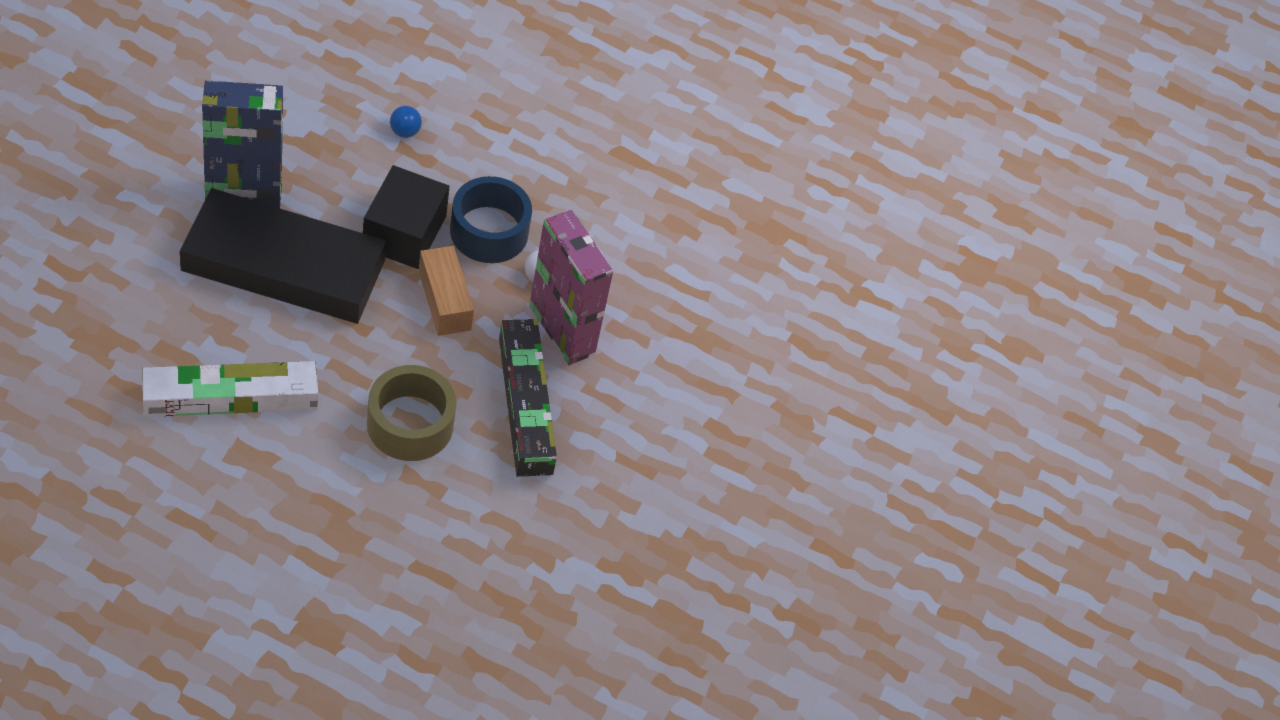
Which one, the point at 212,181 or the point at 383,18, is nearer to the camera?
the point at 212,181

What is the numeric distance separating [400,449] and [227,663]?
12.35 inches

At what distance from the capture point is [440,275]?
2.619 metres

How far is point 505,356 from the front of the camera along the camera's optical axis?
2.578 m

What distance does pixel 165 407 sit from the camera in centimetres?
249.1

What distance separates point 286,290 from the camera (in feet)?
8.516

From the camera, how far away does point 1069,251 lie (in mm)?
2828

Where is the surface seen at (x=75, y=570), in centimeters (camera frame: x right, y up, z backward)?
(-60.2, -22.4, -238.3)

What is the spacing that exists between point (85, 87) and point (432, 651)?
0.877 meters

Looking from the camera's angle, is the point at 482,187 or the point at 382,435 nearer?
the point at 382,435

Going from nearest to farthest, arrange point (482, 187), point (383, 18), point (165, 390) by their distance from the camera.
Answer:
1. point (165, 390)
2. point (482, 187)
3. point (383, 18)

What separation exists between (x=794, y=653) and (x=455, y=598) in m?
0.375

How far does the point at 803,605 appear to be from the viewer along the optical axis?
248.3cm

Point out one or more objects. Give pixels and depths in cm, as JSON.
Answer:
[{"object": "ball", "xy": [405, 121], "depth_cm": 275.1}]

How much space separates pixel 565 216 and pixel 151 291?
49.5 cm

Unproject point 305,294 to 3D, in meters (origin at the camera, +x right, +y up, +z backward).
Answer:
(-0.388, 0.076, -2.592)

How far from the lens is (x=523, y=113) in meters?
2.831

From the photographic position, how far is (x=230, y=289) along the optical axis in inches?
102.98
